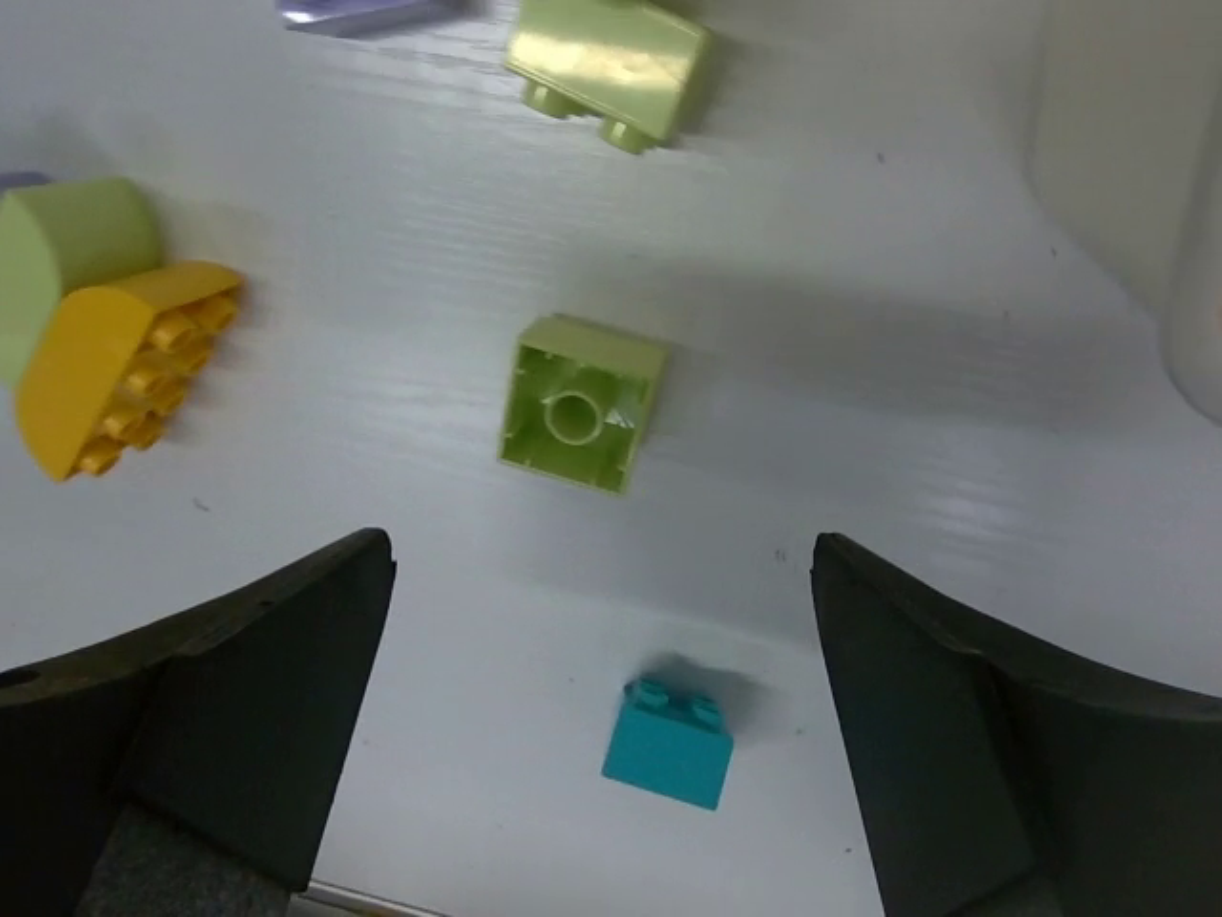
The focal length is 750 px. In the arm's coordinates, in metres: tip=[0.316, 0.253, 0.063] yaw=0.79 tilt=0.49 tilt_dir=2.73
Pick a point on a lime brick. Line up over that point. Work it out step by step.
Lime brick: pixel (583, 402)
Spot straight below the gripper: (625, 491)
Gap right in the image ≈ -0.010 m
Gap up in the image ≈ 0.020 m
Image right, in the arm's axes = (cos(yaw), sin(yaw)) = (cos(0.79), sin(0.79)) = (0.704, 0.710)
Image up, in the arm's axes = (-sin(yaw), cos(yaw)) = (-0.710, 0.704)
Move = gap right · image right + gap up · image up = -0.010 · (0.704, 0.710) + 0.020 · (-0.710, 0.704) = (-0.021, 0.007) m
Goal = tip + move = (0.316, 0.253) + (-0.021, 0.007) = (0.295, 0.260) m
Distance to move = √((-0.021)² + 0.007²) = 0.022 m
Lined up to begin with (within 0.02 m)? 0.022 ≥ 0.02, so no
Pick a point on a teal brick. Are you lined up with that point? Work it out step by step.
Teal brick: pixel (669, 747)
Spot straight below the gripper: (625, 491)
Gap right in the image ≈ 0.013 m
Gap up in the image ≈ -0.071 m
Image right, in the arm's axes = (cos(yaw), sin(yaw)) = (cos(0.79), sin(0.79)) = (0.704, 0.710)
Image up, in the arm's axes = (-sin(yaw), cos(yaw)) = (-0.710, 0.704)
Move = gap right · image right + gap up · image up = 0.013 · (0.704, 0.710) + (-0.071) · (-0.710, 0.704) = (0.060, -0.041) m
Goal = tip + move = (0.316, 0.253) + (0.060, -0.041) = (0.376, 0.212) m
Distance to move = √(0.060² + (-0.041)²) = 0.073 m
Lined up (within 0.02 m)? 0.073 ≥ 0.02, so no
